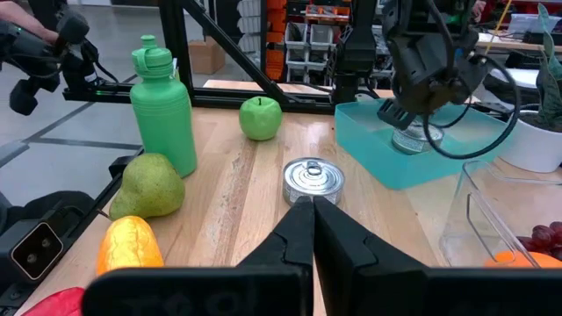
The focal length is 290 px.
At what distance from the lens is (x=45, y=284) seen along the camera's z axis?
280 mm

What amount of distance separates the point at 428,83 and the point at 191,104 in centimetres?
49.7

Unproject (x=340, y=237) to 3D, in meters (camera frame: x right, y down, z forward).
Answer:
(0.015, 0.020, 0.071)

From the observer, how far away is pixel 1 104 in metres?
2.521

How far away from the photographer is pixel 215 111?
2.090 feet

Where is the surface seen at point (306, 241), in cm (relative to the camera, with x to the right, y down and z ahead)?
(0.6, 2.0, 6.9)

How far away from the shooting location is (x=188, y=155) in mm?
420

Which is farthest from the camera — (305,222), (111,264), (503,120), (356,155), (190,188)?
(503,120)

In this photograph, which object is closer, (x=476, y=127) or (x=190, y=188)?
(x=190, y=188)

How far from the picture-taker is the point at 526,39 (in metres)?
1.831

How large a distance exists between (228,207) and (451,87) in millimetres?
310

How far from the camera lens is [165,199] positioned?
1.106 ft

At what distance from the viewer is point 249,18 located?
2.427 m

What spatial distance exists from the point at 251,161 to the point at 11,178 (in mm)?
1999

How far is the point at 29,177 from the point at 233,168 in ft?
6.329

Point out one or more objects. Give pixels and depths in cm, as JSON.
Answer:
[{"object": "silver lidded tin", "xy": [313, 179], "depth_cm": 38.9}]

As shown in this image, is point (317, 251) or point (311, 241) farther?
point (317, 251)

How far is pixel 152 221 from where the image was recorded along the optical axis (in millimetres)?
355
